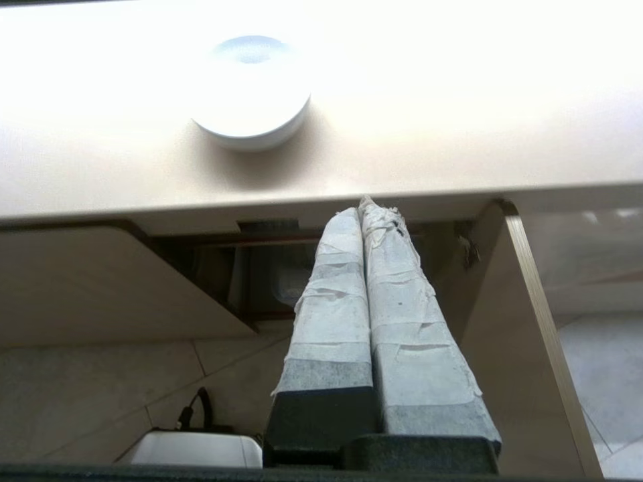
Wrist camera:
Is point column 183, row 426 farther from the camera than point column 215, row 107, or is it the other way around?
point column 183, row 426
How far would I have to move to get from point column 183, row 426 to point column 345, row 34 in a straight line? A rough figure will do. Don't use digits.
ninety-five centimetres
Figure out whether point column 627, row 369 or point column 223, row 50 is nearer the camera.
point column 223, row 50
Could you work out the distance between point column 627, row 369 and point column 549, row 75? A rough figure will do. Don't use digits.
one hundred fifteen centimetres
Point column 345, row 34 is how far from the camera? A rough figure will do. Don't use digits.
forty-eight centimetres
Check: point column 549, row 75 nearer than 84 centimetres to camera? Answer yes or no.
yes
